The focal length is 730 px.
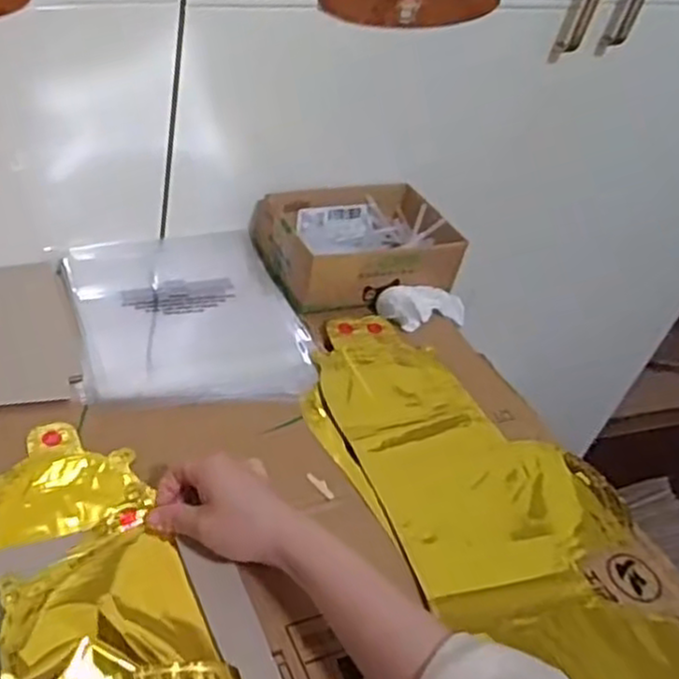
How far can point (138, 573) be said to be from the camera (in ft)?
1.614

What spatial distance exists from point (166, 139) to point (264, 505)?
0.387 m

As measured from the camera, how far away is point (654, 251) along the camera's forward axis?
139.1 cm

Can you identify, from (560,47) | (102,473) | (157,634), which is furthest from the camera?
(560,47)

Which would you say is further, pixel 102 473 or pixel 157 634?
pixel 102 473

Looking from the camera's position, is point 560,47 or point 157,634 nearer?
point 157,634

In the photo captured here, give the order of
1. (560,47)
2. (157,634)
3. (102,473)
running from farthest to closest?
(560,47), (102,473), (157,634)

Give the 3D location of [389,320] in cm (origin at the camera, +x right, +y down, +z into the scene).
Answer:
(4.0, -2.3, 76.7)

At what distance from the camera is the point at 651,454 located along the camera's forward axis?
6.603 feet

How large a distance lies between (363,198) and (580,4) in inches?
11.98

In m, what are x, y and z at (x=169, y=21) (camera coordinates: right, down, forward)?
(-0.155, -0.286, 0.616)

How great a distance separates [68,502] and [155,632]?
4.72 inches

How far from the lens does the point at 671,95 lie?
1.178 meters

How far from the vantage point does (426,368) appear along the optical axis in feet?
2.383

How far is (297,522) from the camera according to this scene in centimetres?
49.2

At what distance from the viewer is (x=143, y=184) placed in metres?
0.720

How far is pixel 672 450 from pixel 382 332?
147.3cm

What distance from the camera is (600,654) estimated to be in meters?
0.566

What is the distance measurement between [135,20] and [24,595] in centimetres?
47.7

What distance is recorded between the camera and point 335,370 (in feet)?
2.263

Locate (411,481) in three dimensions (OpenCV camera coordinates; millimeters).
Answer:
(49, 110, 621)

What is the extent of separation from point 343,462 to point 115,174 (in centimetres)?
35.9
